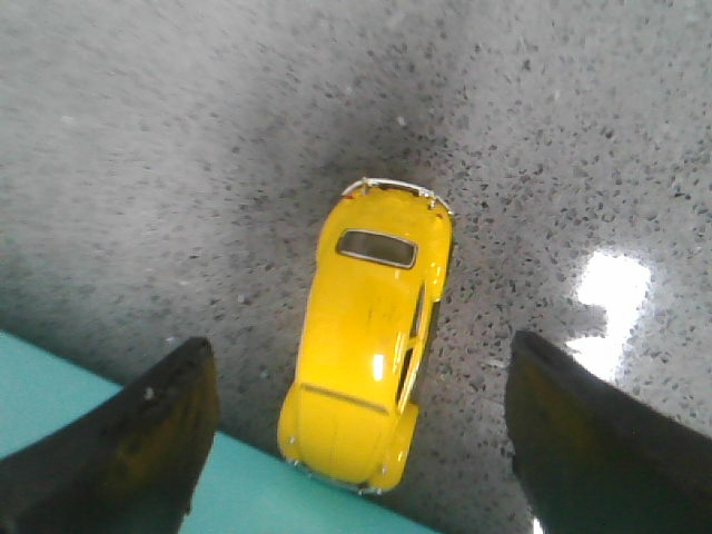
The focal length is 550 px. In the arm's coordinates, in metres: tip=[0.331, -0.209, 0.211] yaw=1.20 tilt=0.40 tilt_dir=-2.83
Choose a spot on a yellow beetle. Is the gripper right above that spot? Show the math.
Yellow beetle: at (349, 411)
Spot straight below the gripper: (391, 352)
Error right in the image ≈ -0.013 m
Error up in the image ≈ -0.021 m
Image right, in the arm's axes = (cos(yaw), sin(yaw)) = (cos(1.20), sin(1.20)) = (0.362, 0.932)
Image up, in the arm's axes = (-sin(yaw), cos(yaw)) = (-0.932, 0.362)
Move = error right × image right + error up × image up = -0.013 × (0.362, 0.932) + (-0.021) × (-0.932, 0.362) = (0.015, -0.020) m
Target = tip + move = (0.331, -0.209) + (0.015, -0.020) = (0.346, -0.229) m
Length of the move = √(0.015² + (-0.020)²) = 0.025 m
Lined up (within 0.02 m)? 0.025 ≥ 0.02, so no
